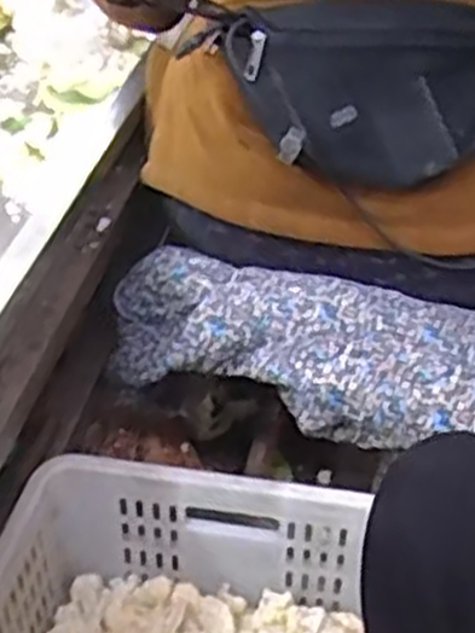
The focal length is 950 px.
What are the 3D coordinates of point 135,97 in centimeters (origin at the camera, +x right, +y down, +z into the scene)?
(-10.7, -23.3, 103.2)

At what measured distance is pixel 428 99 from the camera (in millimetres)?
753

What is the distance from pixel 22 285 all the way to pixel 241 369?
0.209 metres

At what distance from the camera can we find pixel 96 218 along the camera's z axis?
3.195 feet

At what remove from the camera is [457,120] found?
0.770 m

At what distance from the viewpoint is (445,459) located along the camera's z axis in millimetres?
551

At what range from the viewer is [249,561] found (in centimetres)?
89.4

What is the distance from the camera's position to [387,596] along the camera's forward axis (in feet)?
1.709

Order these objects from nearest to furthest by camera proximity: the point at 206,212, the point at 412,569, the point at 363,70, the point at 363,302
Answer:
the point at 412,569, the point at 363,70, the point at 363,302, the point at 206,212

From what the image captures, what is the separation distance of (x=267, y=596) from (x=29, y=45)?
83.2 centimetres

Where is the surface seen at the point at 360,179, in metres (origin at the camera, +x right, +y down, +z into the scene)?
(0.103, -0.114, 0.792)

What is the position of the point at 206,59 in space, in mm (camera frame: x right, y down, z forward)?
(-27, -225, 845)

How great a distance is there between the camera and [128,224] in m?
0.997

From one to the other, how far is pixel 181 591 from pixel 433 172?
1.462 ft

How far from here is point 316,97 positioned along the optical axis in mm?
766

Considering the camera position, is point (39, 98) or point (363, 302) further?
point (39, 98)

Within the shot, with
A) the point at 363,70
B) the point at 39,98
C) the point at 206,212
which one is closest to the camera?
the point at 363,70

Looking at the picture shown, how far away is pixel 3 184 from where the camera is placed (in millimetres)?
1043

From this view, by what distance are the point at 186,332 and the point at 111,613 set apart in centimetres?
27.4

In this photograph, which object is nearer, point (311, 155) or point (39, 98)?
point (311, 155)

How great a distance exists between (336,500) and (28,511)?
0.884 ft

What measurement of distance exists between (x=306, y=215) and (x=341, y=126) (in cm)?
10.4
